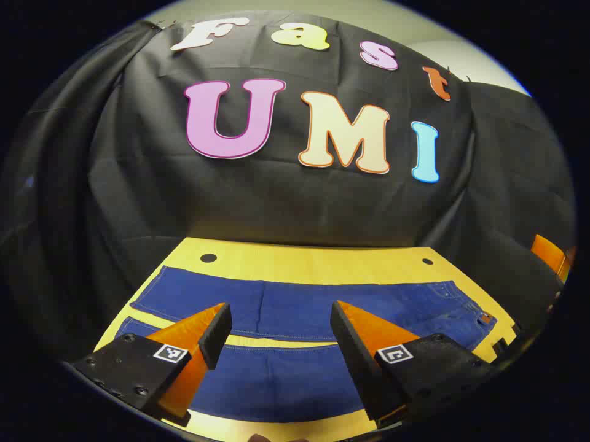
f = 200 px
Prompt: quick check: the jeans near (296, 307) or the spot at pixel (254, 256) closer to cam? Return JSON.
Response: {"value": "jeans near (296, 307)"}

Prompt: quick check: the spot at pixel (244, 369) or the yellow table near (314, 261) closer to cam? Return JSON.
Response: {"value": "spot at pixel (244, 369)"}

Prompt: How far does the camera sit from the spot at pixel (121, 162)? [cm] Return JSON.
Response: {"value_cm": 53.0}

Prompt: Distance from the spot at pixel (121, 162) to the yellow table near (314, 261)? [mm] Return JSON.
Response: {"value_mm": 885}

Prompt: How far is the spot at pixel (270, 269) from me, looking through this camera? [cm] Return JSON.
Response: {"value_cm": 56.3}

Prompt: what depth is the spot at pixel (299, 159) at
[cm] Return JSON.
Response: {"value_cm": 60.2}

